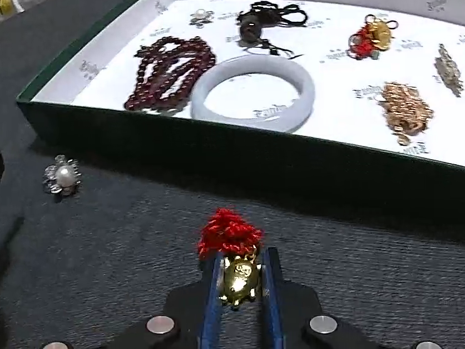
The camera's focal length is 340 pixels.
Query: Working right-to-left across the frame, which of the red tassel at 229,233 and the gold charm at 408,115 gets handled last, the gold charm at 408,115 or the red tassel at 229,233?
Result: the red tassel
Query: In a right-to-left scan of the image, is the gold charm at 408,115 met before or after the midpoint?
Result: before
